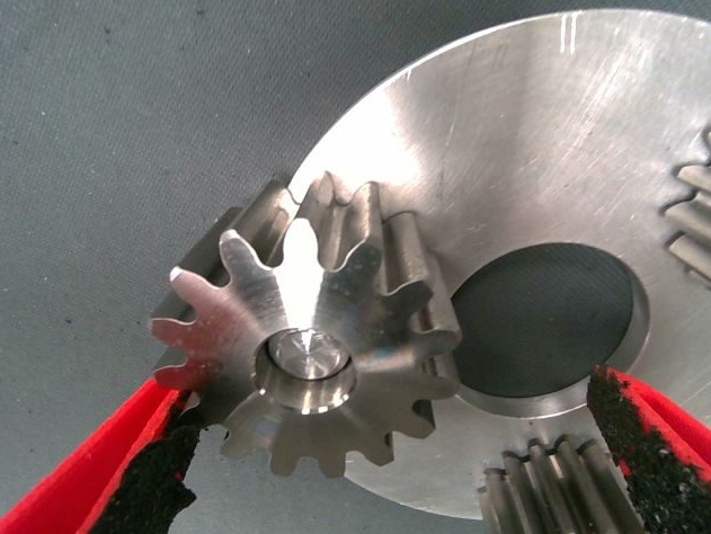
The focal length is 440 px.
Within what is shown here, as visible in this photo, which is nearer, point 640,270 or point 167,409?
point 167,409

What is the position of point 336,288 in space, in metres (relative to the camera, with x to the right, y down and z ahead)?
(-0.003, 0.003, 0.065)

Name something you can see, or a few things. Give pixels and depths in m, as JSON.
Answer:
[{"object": "larger gear", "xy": [310, 366], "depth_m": 0.078}]

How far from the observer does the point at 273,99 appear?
0.295 ft

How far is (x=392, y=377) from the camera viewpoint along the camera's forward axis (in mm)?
72

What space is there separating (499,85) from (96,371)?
0.127 m

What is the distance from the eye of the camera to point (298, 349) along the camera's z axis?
76 mm

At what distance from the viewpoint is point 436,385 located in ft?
0.237

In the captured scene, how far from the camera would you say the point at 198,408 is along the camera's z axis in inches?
3.00

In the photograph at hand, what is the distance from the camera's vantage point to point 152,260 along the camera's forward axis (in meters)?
0.108

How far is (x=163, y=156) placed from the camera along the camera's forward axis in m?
0.096

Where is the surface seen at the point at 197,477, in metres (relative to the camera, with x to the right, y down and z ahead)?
(-0.053, 0.070, 0.146)

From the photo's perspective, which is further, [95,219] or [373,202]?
[95,219]

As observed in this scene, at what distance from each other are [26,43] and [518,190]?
0.334 feet

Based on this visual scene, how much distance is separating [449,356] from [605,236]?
0.150 feet

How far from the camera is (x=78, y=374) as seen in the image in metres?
0.126
